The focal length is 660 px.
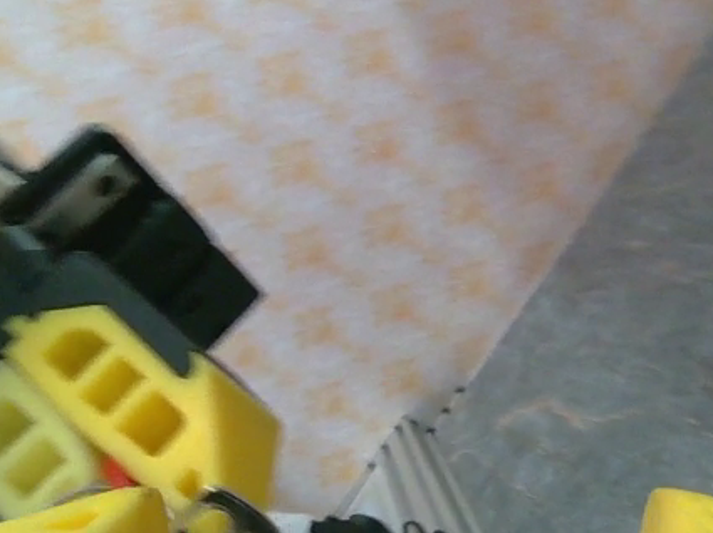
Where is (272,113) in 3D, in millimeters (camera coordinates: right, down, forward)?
(-88, -163, 705)

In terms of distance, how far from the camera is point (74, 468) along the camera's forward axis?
12.7 cm

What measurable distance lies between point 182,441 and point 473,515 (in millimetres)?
506

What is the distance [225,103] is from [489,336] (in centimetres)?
40.8

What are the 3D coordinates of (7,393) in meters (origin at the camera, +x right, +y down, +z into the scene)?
(-0.069, 0.025, 0.134)

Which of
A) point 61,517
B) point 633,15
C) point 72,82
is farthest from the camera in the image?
point 633,15

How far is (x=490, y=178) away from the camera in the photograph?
75.3 cm

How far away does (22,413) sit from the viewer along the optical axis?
0.136m

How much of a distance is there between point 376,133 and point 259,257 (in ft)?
0.621

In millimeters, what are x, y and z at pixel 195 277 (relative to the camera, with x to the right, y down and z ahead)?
(-45, 3, 186)

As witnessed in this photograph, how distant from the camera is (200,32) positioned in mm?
677

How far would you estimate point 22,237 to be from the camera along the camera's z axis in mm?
151

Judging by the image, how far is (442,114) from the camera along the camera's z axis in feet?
2.393

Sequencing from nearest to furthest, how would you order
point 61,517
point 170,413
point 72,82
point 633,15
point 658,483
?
point 61,517, point 170,413, point 658,483, point 72,82, point 633,15

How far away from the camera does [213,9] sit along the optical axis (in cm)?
67.4

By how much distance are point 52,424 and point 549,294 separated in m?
0.599

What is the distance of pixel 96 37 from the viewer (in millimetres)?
666

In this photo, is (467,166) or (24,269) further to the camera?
(467,166)

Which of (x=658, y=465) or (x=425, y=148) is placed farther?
(x=425, y=148)

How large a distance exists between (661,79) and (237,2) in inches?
19.30

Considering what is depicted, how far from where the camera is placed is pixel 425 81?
0.718 meters

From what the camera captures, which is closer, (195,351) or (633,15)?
(195,351)

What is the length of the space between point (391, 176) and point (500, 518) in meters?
0.379
